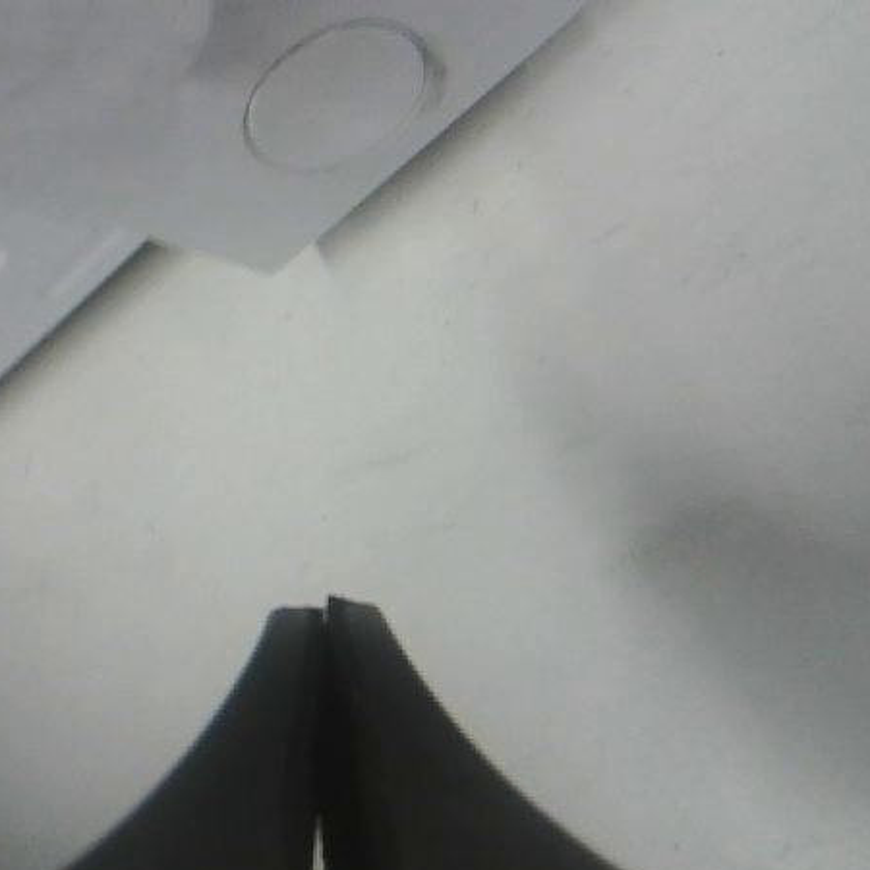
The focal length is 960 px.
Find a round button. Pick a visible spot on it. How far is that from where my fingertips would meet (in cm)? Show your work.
Where the fingertips would meet: at (320, 677), depth ≈ 12.0 cm
Round button: at (347, 87), depth ≈ 17.3 cm
Ahead = object depth − fingertip depth = 17.3 − 12.0 = 5.3 cm
Right of the fingertips ≈ 0.5 cm
Down from the fingertips ≈ -9.2 cm
Straight-line distance = √(ahead² + right² + down²) = √(5.3² + 0.5² + (-9.2)²) = 10.6 cm
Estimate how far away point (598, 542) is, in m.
0.183
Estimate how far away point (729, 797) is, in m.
0.165
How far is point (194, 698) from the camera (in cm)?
24.2
